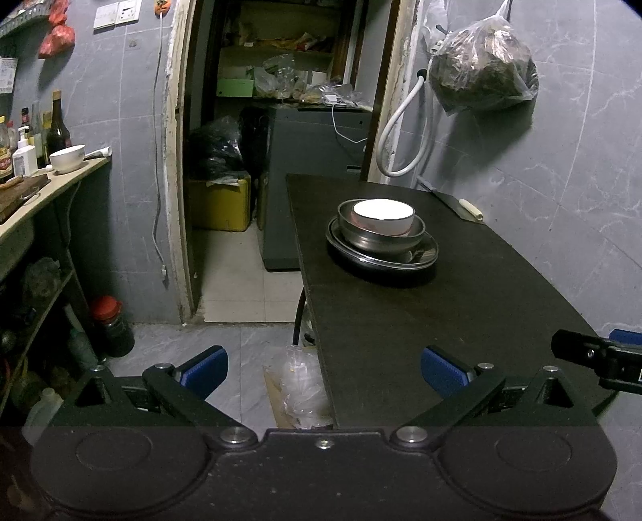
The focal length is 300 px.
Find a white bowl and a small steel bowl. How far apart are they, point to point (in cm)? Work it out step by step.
White bowl: at (380, 216), depth ≈ 38.8 cm
Small steel bowl: at (364, 239), depth ≈ 38.0 cm
Gap in the image plane ≈ 4.0 cm
Depth gap = 38.8 - 38.0 = 0.8 cm
Straight-line distance = sqrt(gap in the image plane^2 + depth gap^2) = sqrt(4.0^2 + 0.8^2) = 4.1 cm
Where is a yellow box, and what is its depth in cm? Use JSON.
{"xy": [217, 206], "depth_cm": 180.6}
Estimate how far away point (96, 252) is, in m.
0.93
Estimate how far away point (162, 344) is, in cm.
112.7
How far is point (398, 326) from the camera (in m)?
0.32
